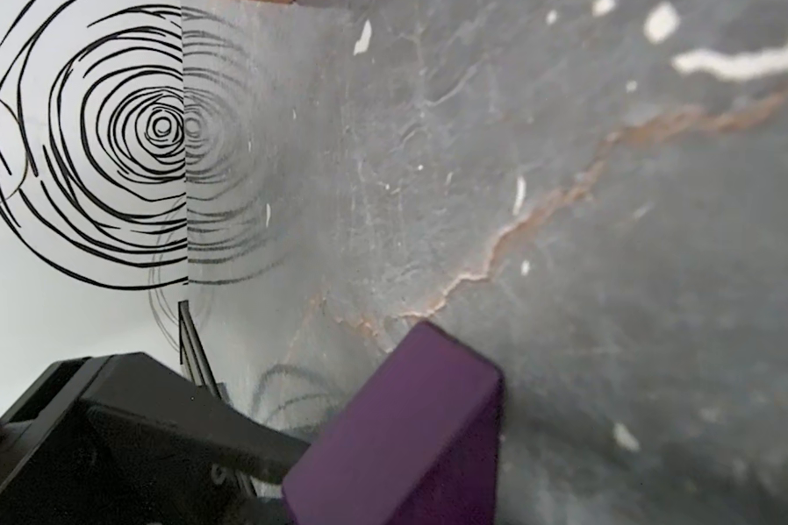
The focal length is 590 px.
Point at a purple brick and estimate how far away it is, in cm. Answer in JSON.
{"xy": [390, 494], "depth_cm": 9.3}
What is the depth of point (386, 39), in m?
0.131
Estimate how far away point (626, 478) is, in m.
0.072
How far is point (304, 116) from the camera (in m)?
0.193
